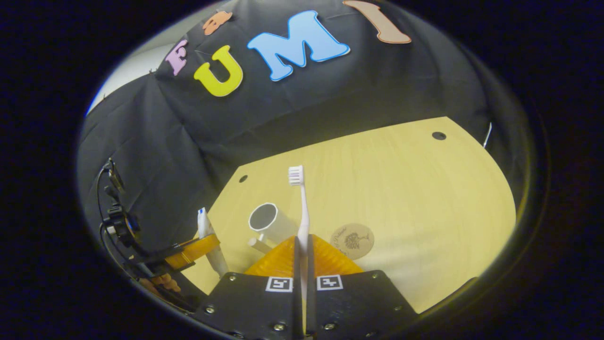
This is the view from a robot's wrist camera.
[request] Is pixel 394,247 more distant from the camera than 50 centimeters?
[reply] no
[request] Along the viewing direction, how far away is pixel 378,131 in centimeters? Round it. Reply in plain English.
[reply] It's about 55 centimeters away.
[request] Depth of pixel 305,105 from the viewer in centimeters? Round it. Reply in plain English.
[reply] It's roughly 57 centimeters from the lens.
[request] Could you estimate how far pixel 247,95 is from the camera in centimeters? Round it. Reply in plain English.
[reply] Approximately 59 centimeters.
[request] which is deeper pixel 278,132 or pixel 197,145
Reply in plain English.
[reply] It's pixel 197,145.
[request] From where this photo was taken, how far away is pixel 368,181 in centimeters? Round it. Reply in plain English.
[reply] Around 39 centimeters.
